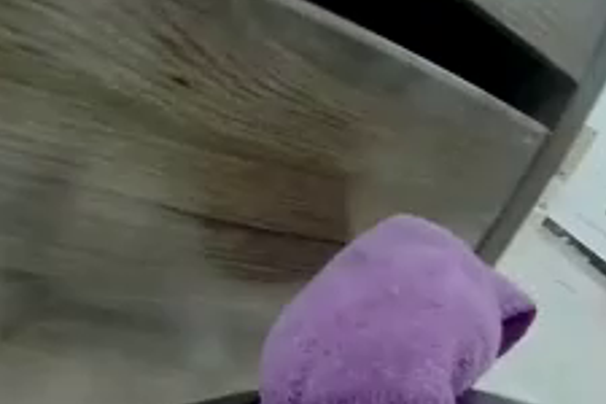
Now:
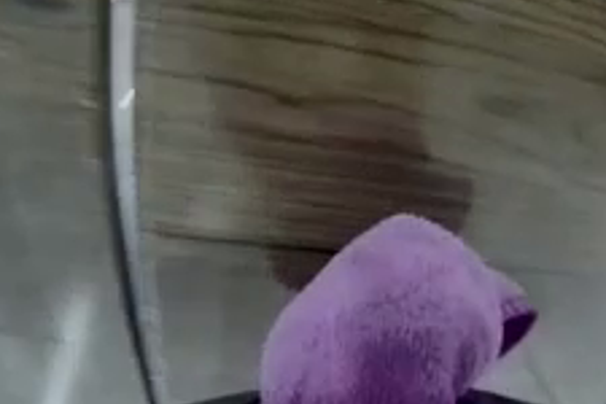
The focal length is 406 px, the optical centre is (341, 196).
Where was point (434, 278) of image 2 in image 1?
moved
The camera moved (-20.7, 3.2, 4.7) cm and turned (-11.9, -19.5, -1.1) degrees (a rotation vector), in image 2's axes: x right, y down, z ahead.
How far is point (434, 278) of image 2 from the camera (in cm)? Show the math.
Same point in image 1: it moved, so can't triangulate
Estimated depth ~ 8.1 cm
